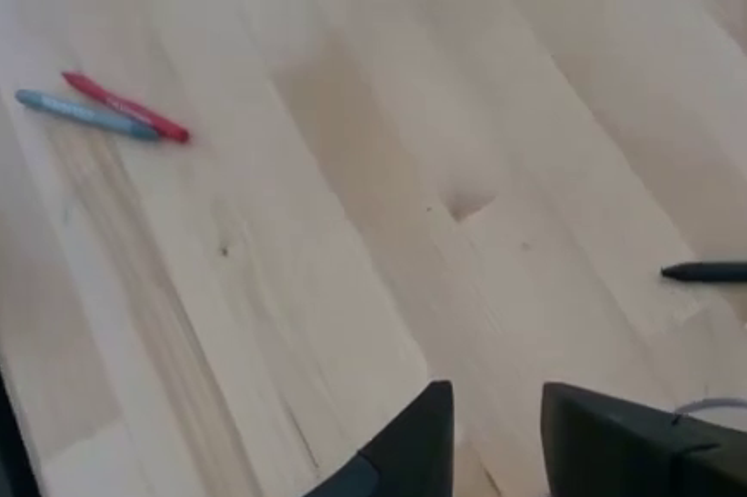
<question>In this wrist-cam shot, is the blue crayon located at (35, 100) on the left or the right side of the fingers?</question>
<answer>Left.</answer>
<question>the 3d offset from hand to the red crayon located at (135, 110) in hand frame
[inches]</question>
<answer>7.4 inches left, then 1.9 inches up, then 9.2 inches forward.</answer>
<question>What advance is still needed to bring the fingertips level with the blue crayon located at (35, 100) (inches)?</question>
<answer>9.4 inches.</answer>
